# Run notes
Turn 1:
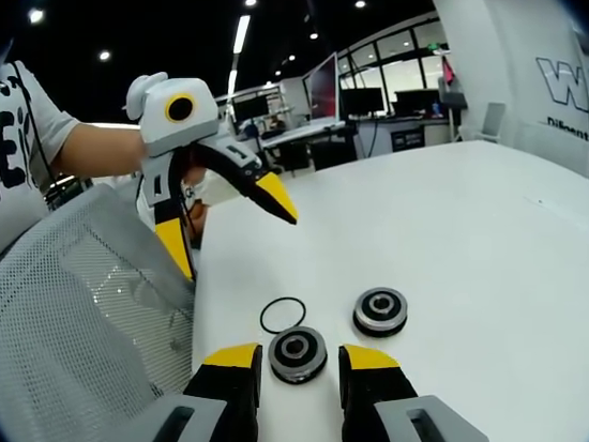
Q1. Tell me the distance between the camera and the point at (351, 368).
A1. 7.5 cm

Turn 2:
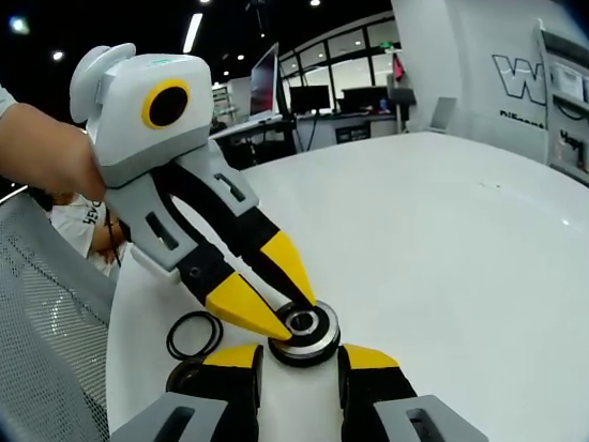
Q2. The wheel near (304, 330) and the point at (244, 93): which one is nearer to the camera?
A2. the wheel near (304, 330)

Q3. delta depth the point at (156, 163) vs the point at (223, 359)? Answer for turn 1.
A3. 9.7 cm

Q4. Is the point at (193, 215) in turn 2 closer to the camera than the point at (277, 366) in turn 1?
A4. no

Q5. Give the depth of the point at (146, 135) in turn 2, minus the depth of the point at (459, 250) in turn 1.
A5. -12.7 cm

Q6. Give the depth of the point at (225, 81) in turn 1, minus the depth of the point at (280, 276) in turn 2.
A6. 377.6 cm

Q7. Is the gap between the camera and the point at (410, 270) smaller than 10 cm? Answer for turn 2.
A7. no

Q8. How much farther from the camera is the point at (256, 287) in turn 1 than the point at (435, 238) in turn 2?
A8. 3.9 cm

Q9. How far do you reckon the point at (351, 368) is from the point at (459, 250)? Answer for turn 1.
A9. 21.3 cm

